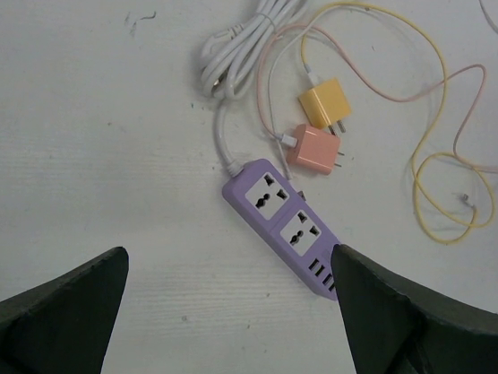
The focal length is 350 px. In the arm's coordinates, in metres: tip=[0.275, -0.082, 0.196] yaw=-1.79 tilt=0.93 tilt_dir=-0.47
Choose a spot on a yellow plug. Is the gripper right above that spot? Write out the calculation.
Yellow plug: at (326, 107)
Where the gripper would land: (173, 227)
Offset right in the picture ≈ 0.149 m
Offset up in the picture ≈ 0.120 m
Picture right, in the arm's axes = (cos(yaw), sin(yaw)) = (cos(-1.79), sin(-1.79)) = (-0.217, -0.976)
Picture up, in the arm's axes = (-sin(yaw), cos(yaw)) = (0.976, -0.217)
Move = offset right × picture right + offset up × picture up = 0.149 × (-0.217, -0.976) + 0.120 × (0.976, -0.217) = (0.085, -0.171) m
New position = tip + move = (0.275, -0.082) + (0.085, -0.171) = (0.360, -0.253) m
Distance to move = √(0.085² + (-0.171)²) = 0.191 m
Lined up (within 0.02 m)? 0.191 ≥ 0.02, so no
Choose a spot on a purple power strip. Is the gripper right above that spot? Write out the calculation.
Purple power strip: at (262, 196)
Where the gripper would land: (173, 227)
Offset right in the picture ≈ 0.078 m
Offset up in the picture ≈ 0.029 m
Picture right, in the arm's axes = (cos(yaw), sin(yaw)) = (cos(-1.79), sin(-1.79)) = (-0.217, -0.976)
Picture up, in the arm's axes = (-sin(yaw), cos(yaw)) = (0.976, -0.217)
Move = offset right × picture right + offset up × picture up = 0.078 × (-0.217, -0.976) + 0.029 × (0.976, -0.217) = (0.011, -0.082) m
New position = tip + move = (0.275, -0.082) + (0.011, -0.082) = (0.286, -0.164) m
Distance to move = √(0.011² + (-0.082)²) = 0.083 m
Lined up (within 0.02 m)? 0.083 ≥ 0.02, so no
